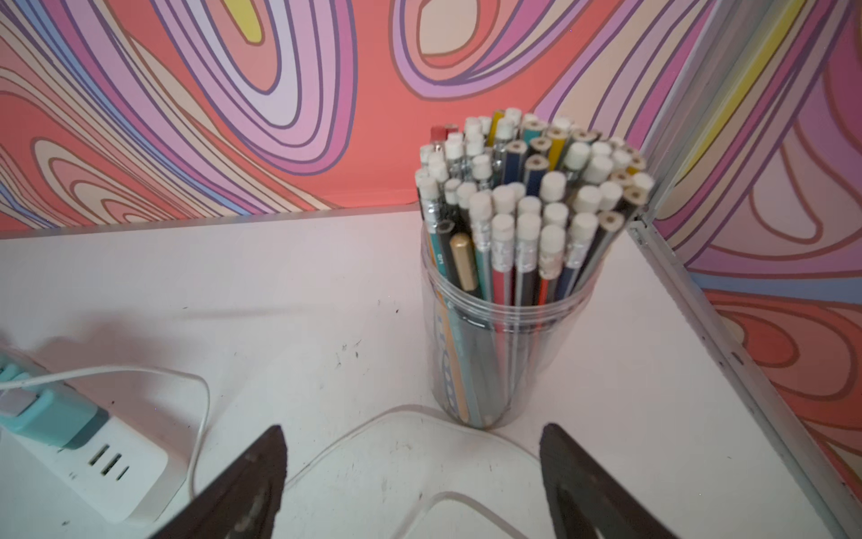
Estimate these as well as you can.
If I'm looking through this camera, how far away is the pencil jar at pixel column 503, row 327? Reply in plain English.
Its depth is about 5.0 inches.
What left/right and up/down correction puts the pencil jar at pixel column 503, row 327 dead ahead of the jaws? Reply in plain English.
Shift 1.4 inches to the right and 0.4 inches up.
